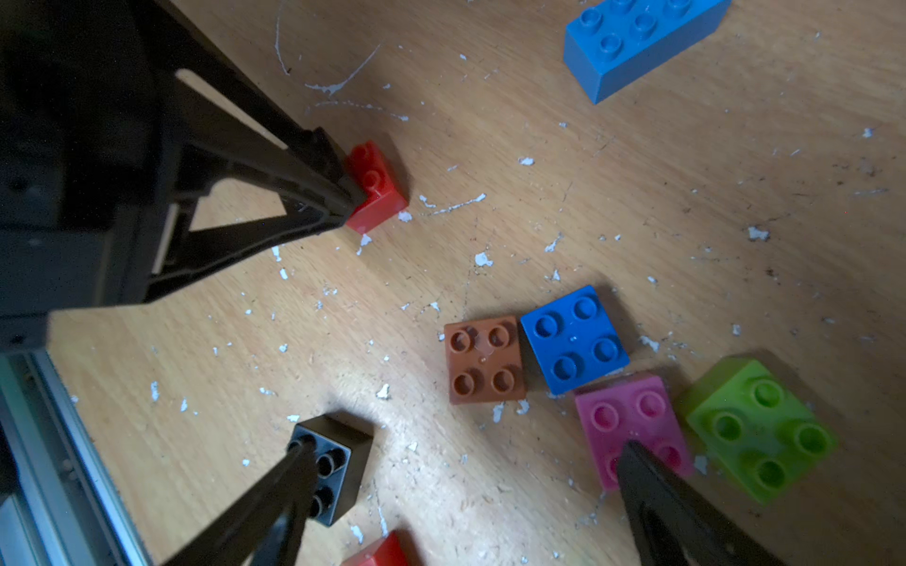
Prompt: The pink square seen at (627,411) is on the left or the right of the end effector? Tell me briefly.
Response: Right, I think.

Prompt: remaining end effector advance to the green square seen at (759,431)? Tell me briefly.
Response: 1.3cm from the fingertips.

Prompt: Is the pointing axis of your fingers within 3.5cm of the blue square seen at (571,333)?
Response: nope

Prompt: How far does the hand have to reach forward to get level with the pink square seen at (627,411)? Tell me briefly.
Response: Roughly 2.2cm.

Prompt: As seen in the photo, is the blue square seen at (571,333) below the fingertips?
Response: Nope.

